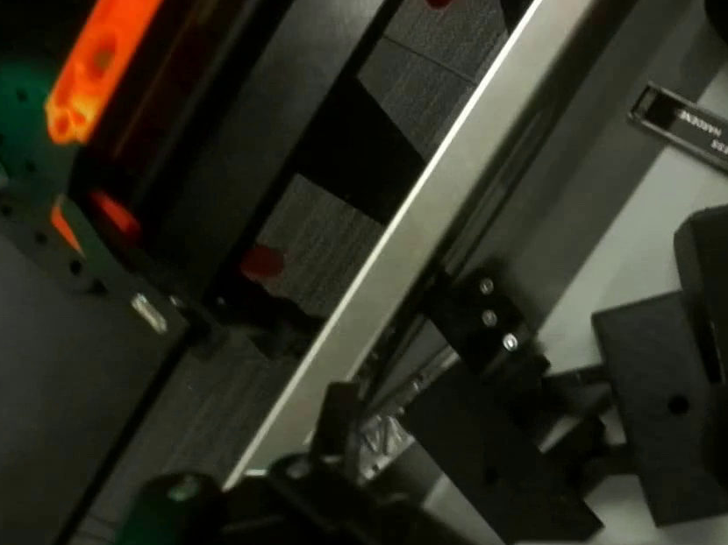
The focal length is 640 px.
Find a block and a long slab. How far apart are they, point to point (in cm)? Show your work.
Block: pixel (659, 435), depth ≈ 21.9 cm
Long slab: pixel (502, 456), depth ≈ 22.6 cm
Gap in the image plane ≈ 5.3 cm
Depth gap = 22.6 - 21.9 = 0.7 cm
Straight-line distance = √(gap in the image plane² + depth gap²) = √(5.3² + 0.7²) = 5.3 cm
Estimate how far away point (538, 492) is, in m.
0.225
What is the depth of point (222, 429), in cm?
119.3
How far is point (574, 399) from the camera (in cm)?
25.5
